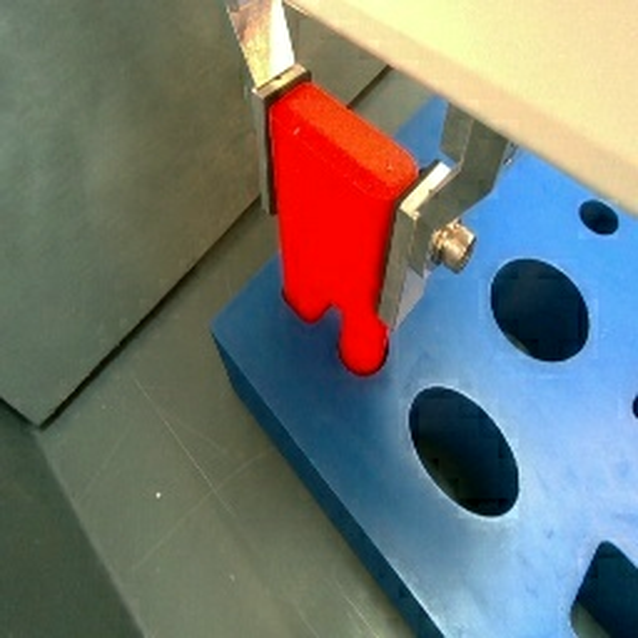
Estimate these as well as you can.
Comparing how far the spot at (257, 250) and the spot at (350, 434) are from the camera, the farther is the spot at (257, 250).
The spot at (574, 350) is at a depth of 18 centimetres.
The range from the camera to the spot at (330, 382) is 17 centimetres.
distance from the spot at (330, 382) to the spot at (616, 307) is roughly 14 centimetres
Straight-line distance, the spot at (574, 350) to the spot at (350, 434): 11 centimetres.
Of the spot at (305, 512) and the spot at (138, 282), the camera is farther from the spot at (138, 282).
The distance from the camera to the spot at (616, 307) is 18 centimetres.
